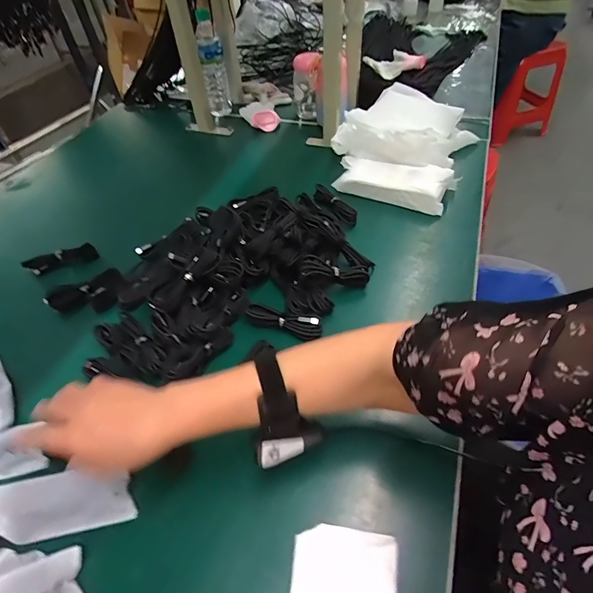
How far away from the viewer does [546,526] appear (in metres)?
0.246

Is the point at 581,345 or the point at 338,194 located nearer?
the point at 581,345

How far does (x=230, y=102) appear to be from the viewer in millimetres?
985

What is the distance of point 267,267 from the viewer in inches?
22.52

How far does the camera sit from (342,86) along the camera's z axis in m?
0.801

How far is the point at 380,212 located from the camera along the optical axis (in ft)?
2.291

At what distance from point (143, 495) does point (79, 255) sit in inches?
17.10

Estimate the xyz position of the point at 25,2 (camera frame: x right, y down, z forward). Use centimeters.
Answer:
(-109.1, -118.3, 152.2)

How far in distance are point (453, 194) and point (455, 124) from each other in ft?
0.633

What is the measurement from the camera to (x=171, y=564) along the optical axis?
35.0 cm

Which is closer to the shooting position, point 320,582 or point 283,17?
point 320,582

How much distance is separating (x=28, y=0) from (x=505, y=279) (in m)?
2.128

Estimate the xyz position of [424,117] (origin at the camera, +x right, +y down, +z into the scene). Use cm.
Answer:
(25.6, -35.8, 75.9)

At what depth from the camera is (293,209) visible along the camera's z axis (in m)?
0.643

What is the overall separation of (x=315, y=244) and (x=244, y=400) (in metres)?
0.335

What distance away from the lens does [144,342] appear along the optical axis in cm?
50.7

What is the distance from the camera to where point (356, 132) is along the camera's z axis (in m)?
0.758

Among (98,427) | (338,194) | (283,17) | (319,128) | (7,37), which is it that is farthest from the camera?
(7,37)

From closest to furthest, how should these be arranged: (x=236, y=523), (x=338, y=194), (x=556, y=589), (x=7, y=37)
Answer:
(x=556, y=589) < (x=236, y=523) < (x=338, y=194) < (x=7, y=37)

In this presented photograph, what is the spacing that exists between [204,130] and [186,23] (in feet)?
0.717

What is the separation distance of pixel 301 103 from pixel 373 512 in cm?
86.9

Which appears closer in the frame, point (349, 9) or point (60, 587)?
point (60, 587)

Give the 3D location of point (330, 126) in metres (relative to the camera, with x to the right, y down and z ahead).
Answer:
(0.076, -0.376, 0.838)
